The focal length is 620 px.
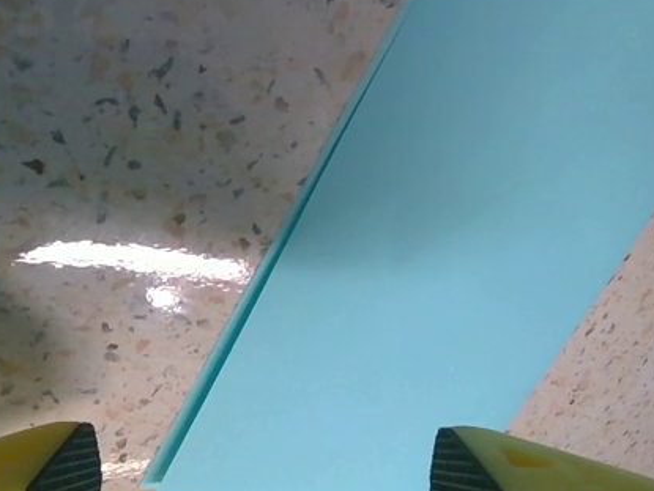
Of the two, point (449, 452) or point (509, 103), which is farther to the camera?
point (509, 103)

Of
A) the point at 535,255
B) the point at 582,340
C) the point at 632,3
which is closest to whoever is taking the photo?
the point at 632,3

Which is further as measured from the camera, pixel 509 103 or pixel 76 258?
pixel 509 103

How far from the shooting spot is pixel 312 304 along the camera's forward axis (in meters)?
0.117

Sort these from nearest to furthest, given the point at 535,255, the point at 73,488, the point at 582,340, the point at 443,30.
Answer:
the point at 73,488 → the point at 443,30 → the point at 535,255 → the point at 582,340

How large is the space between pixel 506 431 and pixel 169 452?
104 mm

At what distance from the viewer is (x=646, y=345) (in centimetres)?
19.8

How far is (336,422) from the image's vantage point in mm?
138

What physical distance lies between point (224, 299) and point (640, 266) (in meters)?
0.121

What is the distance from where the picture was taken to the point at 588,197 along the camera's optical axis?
0.479ft

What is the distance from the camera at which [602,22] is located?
0.121 metres

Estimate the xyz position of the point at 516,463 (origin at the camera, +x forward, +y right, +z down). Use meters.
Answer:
(0.080, 0.023, 0.027)

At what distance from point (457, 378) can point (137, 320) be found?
0.086 meters

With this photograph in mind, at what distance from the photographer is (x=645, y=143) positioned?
14.7 cm

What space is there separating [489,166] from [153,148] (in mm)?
68

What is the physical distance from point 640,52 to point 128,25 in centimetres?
10.5

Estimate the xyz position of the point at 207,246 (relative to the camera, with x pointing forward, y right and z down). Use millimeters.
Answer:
(99, -20, 0)

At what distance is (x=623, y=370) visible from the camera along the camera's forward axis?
19.9 cm

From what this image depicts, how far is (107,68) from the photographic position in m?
0.078

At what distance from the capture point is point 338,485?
0.151m

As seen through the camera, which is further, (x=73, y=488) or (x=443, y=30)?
(x=443, y=30)

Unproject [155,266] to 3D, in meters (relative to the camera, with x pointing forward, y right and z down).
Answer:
(0.096, -0.027, 0.003)

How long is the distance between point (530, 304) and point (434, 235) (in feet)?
0.142
